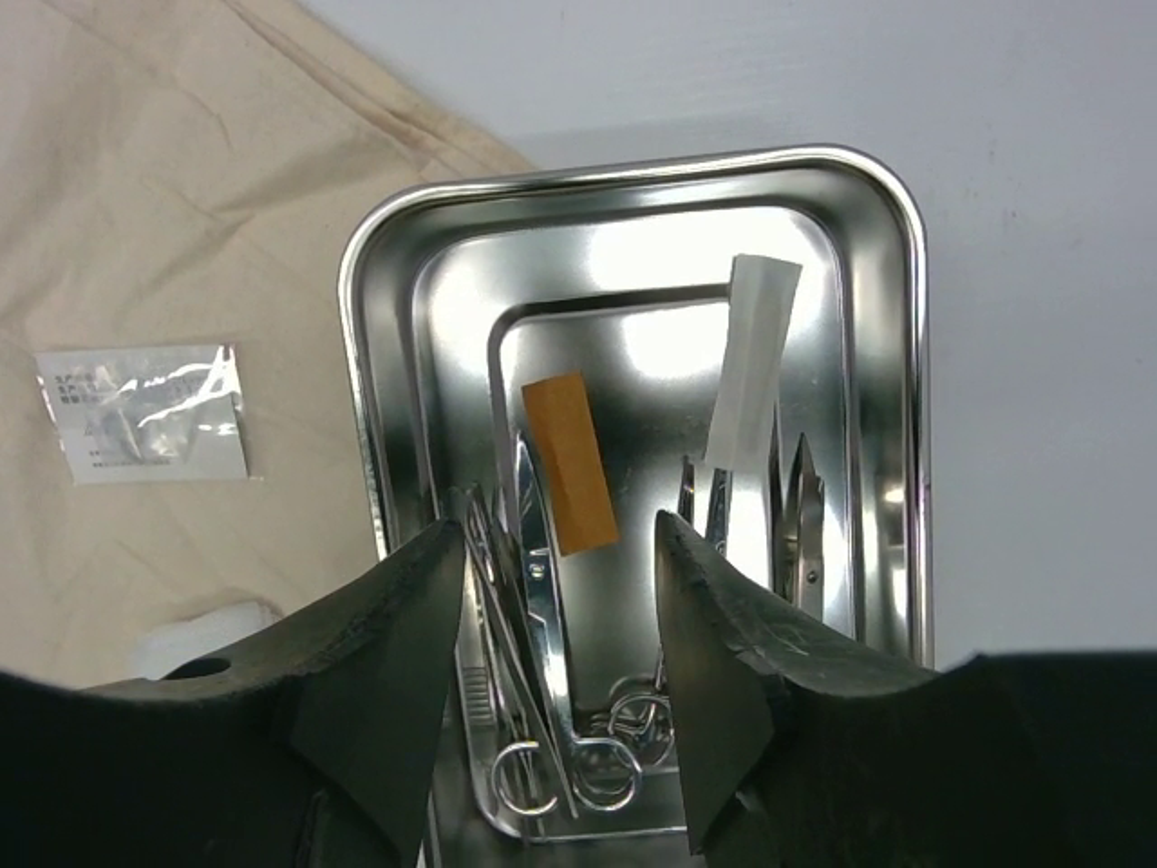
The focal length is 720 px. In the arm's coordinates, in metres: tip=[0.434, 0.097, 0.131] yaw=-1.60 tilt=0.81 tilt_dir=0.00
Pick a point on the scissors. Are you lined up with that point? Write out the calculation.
Scissors: pixel (581, 751)
Where the gripper would land if lowered vertically: (576, 477)
Gap right in the image ≈ 0.000 m
Gap up in the image ≈ -0.099 m
Image right, in the arm's axes = (cos(yaw), sin(yaw)) = (cos(-1.60), sin(-1.60)) = (-0.029, -1.000)
Image up, in the arm's axes = (-sin(yaw), cos(yaw)) = (1.000, -0.029)
Move = gap right × image right + gap up × image up = 0.000 × (-0.029, -1.000) + (-0.099) × (1.000, -0.029) = (-0.099, 0.003) m
Target = tip + move = (0.434, 0.097) + (-0.099, 0.003) = (0.335, 0.100) m
Distance to move = √((-0.099)² + 0.003²) = 0.099 m
Lined up (within 0.02 m)? 0.099 ≥ 0.02, so no
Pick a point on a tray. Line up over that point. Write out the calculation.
Tray: pixel (483, 288)
Where the gripper would land if lowered vertically: (576, 477)
Gap right in the image ≈ -0.030 m
Gap up in the image ≈ 0.063 m
Image right, in the arm's axes = (cos(yaw), sin(yaw)) = (cos(-1.60), sin(-1.60)) = (-0.029, -1.000)
Image up, in the arm's axes = (-sin(yaw), cos(yaw)) = (1.000, -0.029)
Move = gap right × image right + gap up × image up = -0.030 × (-0.029, -1.000) + 0.063 × (1.000, -0.029) = (0.064, 0.028) m
Target = tip + move = (0.434, 0.097) + (0.064, 0.028) = (0.498, 0.125) m
Distance to move = √(0.064² + 0.028²) = 0.070 m
Lined up before moving (within 0.02 m)? 0.070 ≥ 0.02, so no
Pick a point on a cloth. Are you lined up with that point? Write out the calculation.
Cloth: pixel (199, 149)
Where the gripper would land if lowered vertically: (576, 477)
Gap right in the image ≈ -0.122 m
Gap up in the image ≈ 0.109 m
Image right, in the arm's axes = (cos(yaw), sin(yaw)) = (cos(-1.60), sin(-1.60)) = (-0.029, -1.000)
Image up, in the arm's axes = (-sin(yaw), cos(yaw)) = (1.000, -0.029)
Move = gap right × image right + gap up × image up = -0.122 × (-0.029, -1.000) + 0.109 × (1.000, -0.029) = (0.113, 0.119) m
Target = tip + move = (0.434, 0.097) + (0.113, 0.119) = (0.547, 0.216) m
Distance to move = √(0.113² + 0.119²) = 0.164 m
Lined up (within 0.02 m)? 0.164 ≥ 0.02, so no
